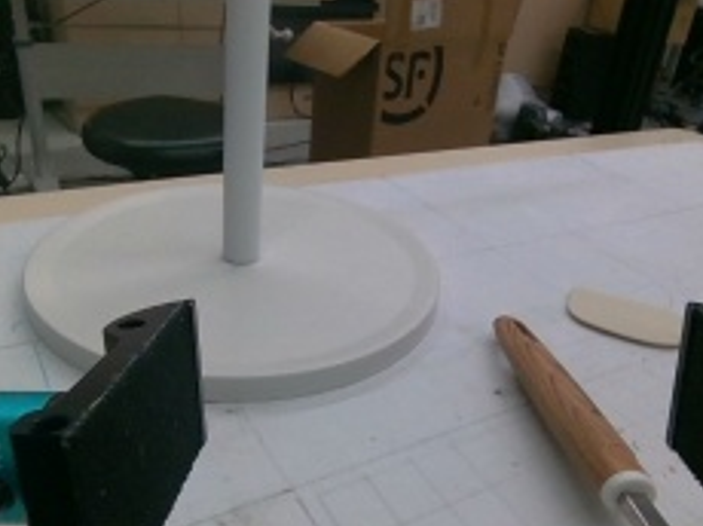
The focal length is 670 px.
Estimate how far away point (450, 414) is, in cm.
27.4
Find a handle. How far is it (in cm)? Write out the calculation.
Location: (603, 460)
Edge pixels: (548, 429), (586, 398)
Span in the image = sqrt((586 - 548)^2 + (429 - 398)^2) = 49 px
Real span ≈ 1.8 cm
Distance = focal length * real span / span in the image = 670 * 1.8 / 49 = 24.6 cm
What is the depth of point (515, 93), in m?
2.583
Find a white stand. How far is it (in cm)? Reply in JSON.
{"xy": [316, 307], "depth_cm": 31.5}
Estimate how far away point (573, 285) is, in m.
0.383
